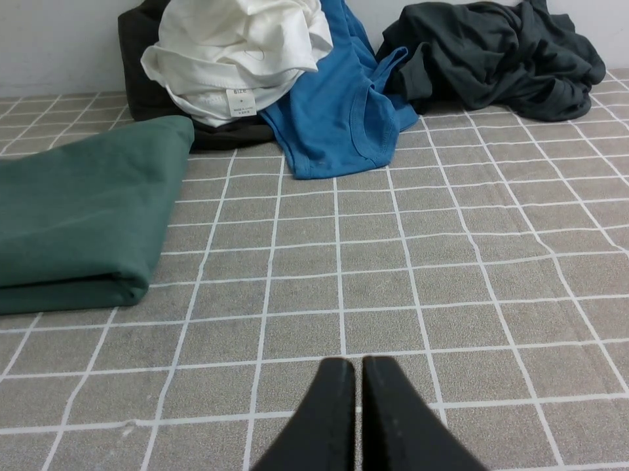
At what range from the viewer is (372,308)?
14.50 inches

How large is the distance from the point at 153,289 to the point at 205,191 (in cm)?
13.8

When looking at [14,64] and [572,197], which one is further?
[14,64]

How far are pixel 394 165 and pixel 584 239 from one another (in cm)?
18.1

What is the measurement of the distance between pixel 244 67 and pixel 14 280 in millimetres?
299

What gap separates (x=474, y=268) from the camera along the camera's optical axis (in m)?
0.40

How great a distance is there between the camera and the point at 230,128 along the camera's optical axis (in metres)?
0.59

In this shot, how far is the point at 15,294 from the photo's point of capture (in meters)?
0.38

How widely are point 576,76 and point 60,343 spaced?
21.18 inches

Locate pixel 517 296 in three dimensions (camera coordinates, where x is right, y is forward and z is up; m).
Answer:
(0.128, 0.369, -0.039)

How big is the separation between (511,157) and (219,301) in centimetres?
30.5

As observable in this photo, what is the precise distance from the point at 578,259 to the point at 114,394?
30.4 cm

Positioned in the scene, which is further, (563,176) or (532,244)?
(563,176)

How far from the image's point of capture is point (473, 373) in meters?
0.32

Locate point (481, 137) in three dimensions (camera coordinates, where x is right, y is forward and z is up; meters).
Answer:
(0.163, 0.576, 0.096)

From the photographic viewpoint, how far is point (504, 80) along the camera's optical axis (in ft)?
2.04

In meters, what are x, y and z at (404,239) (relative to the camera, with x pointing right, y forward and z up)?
(0.066, 0.433, -0.003)

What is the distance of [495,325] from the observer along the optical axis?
1.139 feet

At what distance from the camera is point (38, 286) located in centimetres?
38.1

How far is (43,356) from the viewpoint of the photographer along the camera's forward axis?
1.159 ft

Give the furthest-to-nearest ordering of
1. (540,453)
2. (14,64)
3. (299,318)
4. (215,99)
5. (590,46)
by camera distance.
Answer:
(14,64), (590,46), (215,99), (299,318), (540,453)

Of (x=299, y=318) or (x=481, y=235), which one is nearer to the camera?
(x=299, y=318)

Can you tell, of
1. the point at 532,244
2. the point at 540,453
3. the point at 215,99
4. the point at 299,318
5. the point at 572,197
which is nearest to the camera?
the point at 540,453
